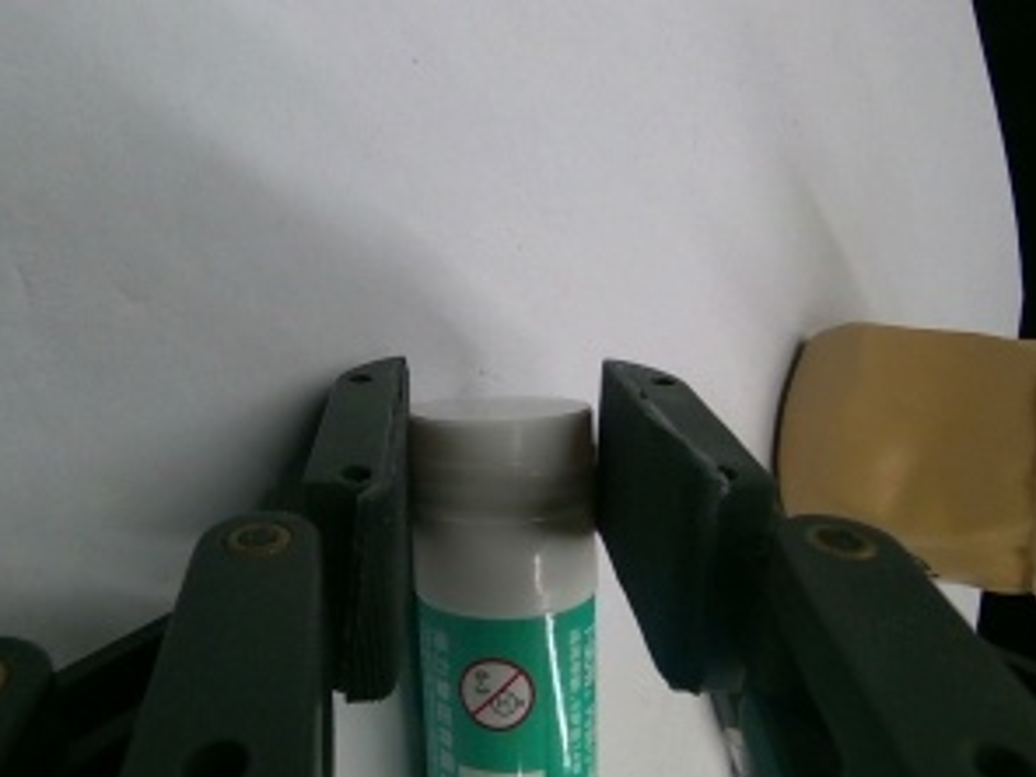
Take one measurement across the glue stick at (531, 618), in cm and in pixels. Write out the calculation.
True size: about 2.2 cm
Edges: (422, 622), (594, 616)
Size in the image = sqrt((594 - 422)^2 + (622 - 616)^2) = 172 px
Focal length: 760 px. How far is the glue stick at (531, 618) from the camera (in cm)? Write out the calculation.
Depth = focal length * true size / size in the image = 760 * 2.2 / 172 = 9.7 cm
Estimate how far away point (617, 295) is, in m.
0.152
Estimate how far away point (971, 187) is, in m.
0.390
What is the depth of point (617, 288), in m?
0.152
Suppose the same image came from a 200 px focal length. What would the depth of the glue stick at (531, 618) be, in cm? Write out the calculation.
Depth = focal length * true size / size in the image = 200 * 2.2 / 172 = 2.6 cm
